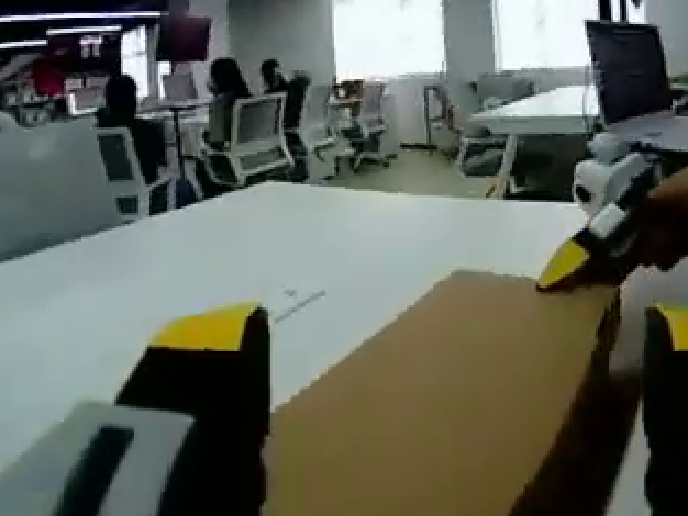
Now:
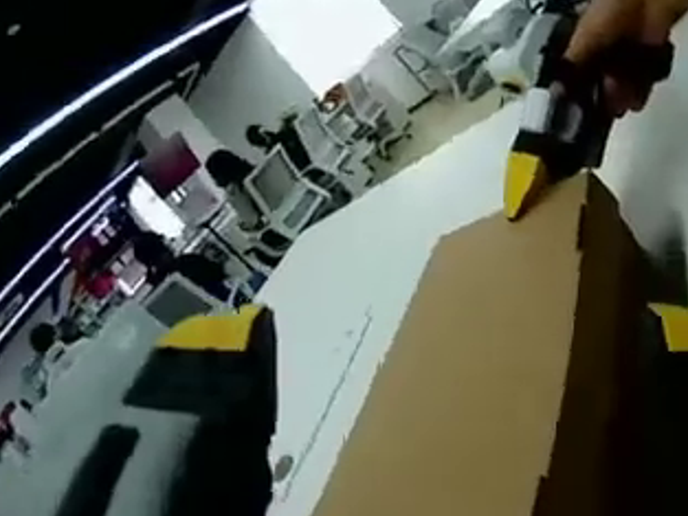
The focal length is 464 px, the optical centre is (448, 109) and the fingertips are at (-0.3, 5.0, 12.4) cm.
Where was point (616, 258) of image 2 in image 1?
[600, 366]
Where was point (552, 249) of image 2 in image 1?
[571, 329]
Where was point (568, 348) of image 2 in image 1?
[564, 412]
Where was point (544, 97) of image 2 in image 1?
[618, 215]
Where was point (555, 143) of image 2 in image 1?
[604, 253]
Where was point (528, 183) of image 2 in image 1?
[571, 269]
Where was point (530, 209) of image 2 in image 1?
[561, 290]
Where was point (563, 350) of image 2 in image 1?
[559, 411]
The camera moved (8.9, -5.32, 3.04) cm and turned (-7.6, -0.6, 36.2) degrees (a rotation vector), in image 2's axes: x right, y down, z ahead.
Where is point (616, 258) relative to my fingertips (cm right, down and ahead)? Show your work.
In image 1: (600, 366)
Lens distortion: too large to triangulate
Depth by eye ≈ 28.9 cm
Right of the camera ≈ 11.4 cm
Down from the camera ≈ 10.1 cm
From the fingertips = (right, down, depth) − fingertips = (11.4, 10.1, 28.9) − (-0.3, 5.0, 12.4) = (11.7, 5.1, 16.5) cm
Would the fingertips close on that exact spot? no
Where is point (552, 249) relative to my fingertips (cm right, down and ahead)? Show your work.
In image 1: (571, 329)
Lens distortion: too large to triangulate
Depth by eye ≈ 27.7 cm
Right of the camera ≈ 6.5 cm
Down from the camera ≈ 8.8 cm
From the fingertips = (right, down, depth) − fingertips = (6.5, 8.8, 27.7) − (-0.3, 5.0, 12.4) = (6.8, 3.8, 15.3) cm
Would the fingertips close on that exact spot? no
